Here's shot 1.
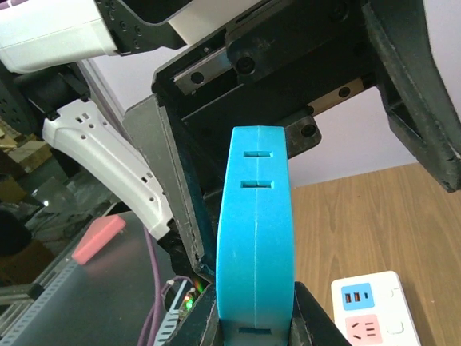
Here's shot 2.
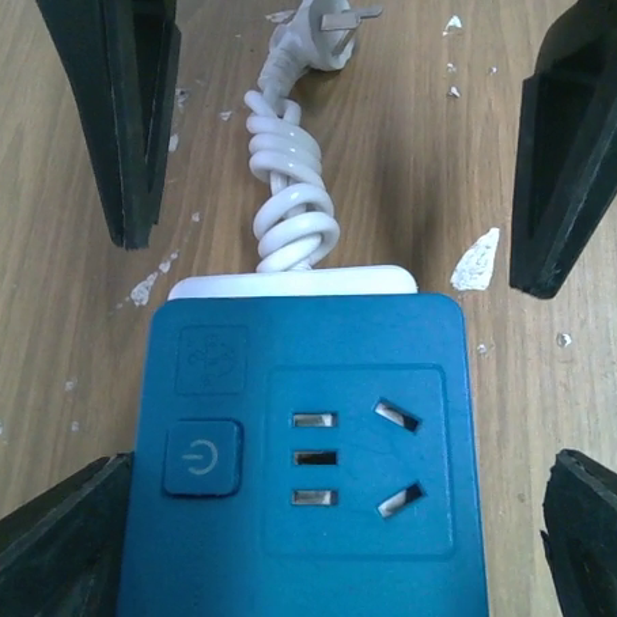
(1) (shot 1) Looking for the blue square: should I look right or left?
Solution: Right
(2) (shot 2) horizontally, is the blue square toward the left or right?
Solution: Left
